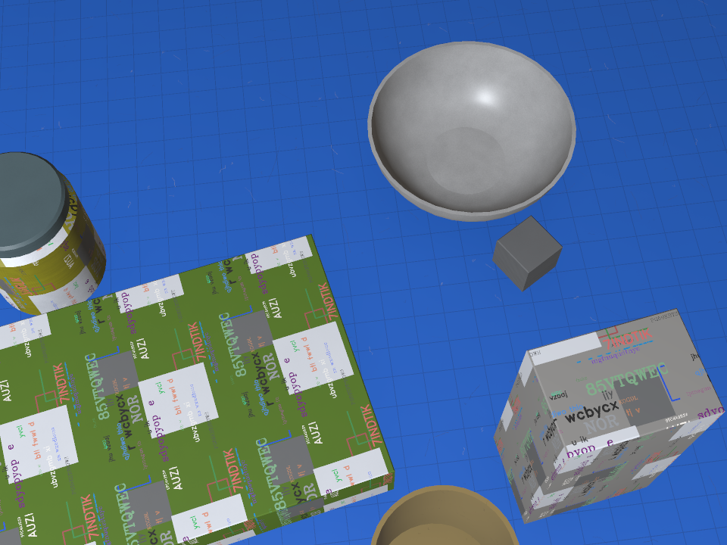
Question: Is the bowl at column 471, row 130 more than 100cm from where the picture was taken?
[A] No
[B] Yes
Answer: [A]

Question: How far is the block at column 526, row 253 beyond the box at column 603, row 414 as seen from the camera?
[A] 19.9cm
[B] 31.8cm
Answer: [A]

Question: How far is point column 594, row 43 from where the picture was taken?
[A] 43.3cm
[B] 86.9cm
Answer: [B]

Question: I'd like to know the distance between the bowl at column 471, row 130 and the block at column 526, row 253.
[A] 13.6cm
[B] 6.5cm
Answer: [A]

